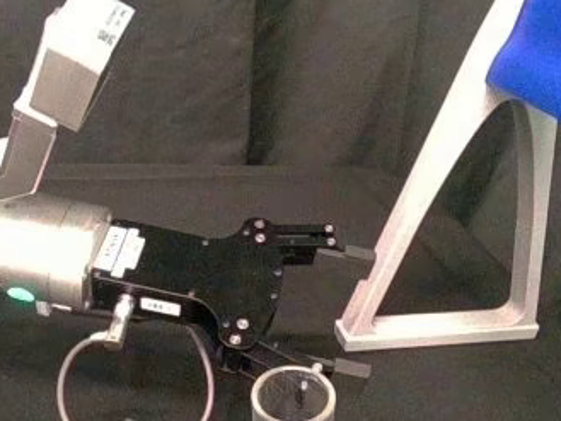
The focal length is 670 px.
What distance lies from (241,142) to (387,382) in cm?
41.1

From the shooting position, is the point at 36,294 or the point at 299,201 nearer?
the point at 36,294

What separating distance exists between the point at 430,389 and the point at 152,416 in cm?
20.0

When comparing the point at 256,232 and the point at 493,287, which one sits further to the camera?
the point at 493,287

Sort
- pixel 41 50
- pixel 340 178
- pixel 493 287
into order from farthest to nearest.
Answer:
pixel 340 178 > pixel 493 287 > pixel 41 50

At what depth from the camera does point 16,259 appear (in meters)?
0.332

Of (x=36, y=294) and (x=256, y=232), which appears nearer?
(x=36, y=294)

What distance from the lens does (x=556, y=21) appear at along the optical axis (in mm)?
389

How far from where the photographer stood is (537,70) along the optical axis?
394 mm

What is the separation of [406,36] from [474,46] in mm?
363

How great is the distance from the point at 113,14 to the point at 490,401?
372mm

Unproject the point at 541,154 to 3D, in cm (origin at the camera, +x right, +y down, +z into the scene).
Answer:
(17.7, -3.8, 46.9)

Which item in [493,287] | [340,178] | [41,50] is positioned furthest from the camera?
[340,178]

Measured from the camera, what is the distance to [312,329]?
531mm

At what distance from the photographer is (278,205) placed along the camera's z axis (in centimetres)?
73.0

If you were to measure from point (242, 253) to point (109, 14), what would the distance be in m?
0.154

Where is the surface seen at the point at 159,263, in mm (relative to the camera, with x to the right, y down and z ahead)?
(-64, 28, 350)

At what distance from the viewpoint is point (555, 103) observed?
0.377m

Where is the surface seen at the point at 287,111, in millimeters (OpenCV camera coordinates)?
(7, -117, 811)

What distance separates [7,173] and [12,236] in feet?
0.150

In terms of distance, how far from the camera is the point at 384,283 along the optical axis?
0.490 meters

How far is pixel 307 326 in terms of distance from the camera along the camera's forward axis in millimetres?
533

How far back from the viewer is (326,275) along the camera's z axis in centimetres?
60.3
